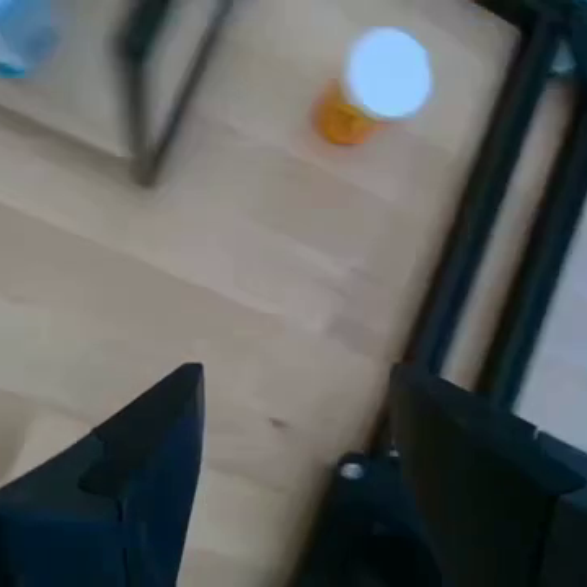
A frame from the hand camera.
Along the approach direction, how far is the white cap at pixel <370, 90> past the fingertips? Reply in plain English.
Moving straight along its axis, the tool tip reaches the level of the white cap at pixel <370, 90> after 17.4 cm.
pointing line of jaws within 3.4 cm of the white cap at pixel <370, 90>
No.
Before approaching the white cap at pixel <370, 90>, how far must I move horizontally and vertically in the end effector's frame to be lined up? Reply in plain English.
In the gripper's frame, pointing the fingers straight at the white cap at pixel <370, 90> calls for a shift of 4.3 cm right and 5.7 cm up.
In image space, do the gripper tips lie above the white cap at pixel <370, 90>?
No.
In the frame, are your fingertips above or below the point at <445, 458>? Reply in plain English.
The fingertips appear above the point at <445, 458> in the frame.
